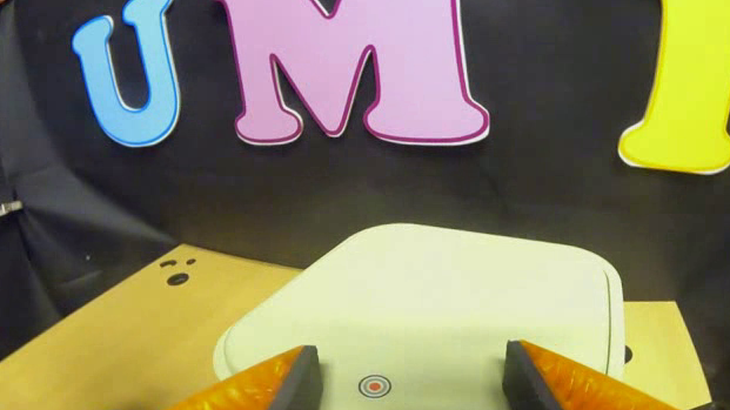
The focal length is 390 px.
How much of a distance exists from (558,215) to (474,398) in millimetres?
357

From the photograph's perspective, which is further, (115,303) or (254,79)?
(115,303)

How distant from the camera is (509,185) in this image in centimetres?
42.1

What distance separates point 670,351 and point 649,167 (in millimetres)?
335

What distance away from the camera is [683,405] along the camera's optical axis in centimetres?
28.4

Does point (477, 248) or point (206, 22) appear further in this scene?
point (206, 22)

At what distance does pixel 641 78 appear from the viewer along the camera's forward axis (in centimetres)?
28.7

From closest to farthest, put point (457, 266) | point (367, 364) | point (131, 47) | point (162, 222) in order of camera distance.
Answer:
point (367, 364)
point (457, 266)
point (131, 47)
point (162, 222)

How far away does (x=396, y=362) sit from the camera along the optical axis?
0.528ft

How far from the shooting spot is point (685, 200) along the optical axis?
337mm

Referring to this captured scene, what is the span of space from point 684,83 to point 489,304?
0.337 m

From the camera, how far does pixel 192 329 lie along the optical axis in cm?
58.4

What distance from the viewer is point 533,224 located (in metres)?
0.445

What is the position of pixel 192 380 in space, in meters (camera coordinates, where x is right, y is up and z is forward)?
(-0.266, -0.294, 0.465)

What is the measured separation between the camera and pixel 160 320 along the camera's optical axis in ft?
1.995

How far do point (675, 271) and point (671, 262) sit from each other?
0.027 metres

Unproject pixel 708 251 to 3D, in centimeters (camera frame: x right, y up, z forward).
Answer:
(47.5, -7.9, 36.0)

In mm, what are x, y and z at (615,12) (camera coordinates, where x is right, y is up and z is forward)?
(237, 214, 259)

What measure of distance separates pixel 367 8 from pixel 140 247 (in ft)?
2.705

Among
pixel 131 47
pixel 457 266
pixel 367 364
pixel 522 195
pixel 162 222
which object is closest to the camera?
pixel 367 364

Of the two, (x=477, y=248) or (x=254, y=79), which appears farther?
(x=254, y=79)

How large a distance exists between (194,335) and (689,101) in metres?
0.798

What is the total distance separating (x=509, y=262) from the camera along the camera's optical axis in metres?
0.235
